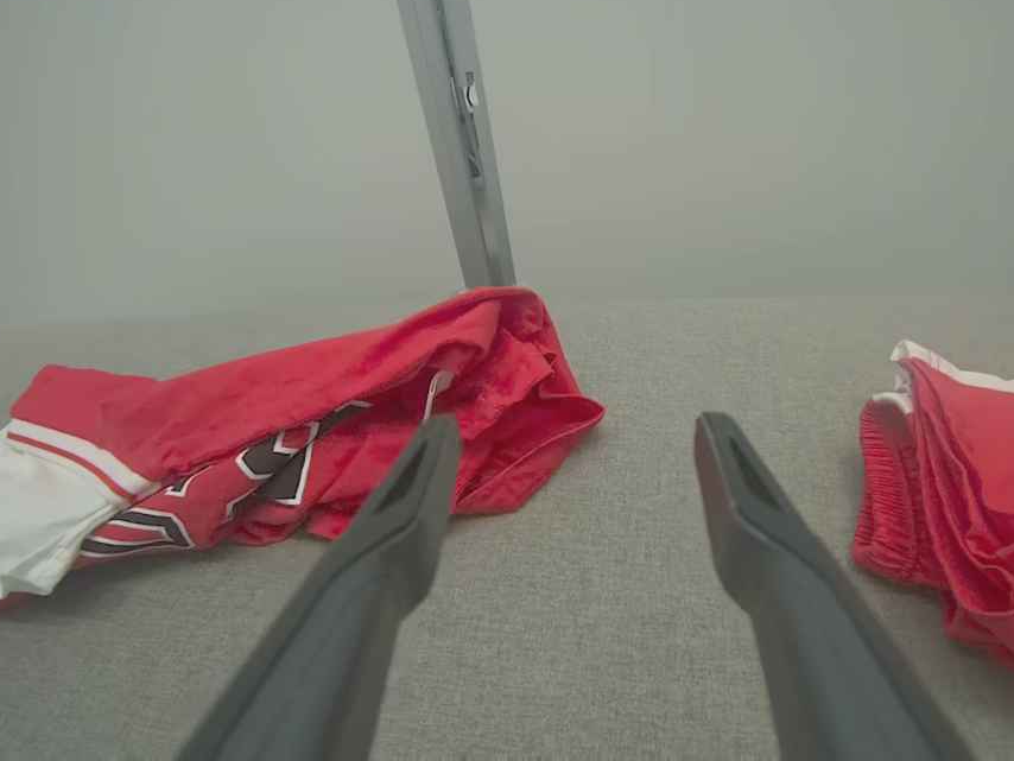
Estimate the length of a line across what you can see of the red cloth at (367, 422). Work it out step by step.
Physical size ≈ 25.1 cm
Opposite edges: (91, 472), (576, 385)
Apparent size = √((576 − 91)² + (472 − 385)²) = 493 px
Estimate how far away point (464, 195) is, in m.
0.732
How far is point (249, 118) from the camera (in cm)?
71.1
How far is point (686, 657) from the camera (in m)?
0.219
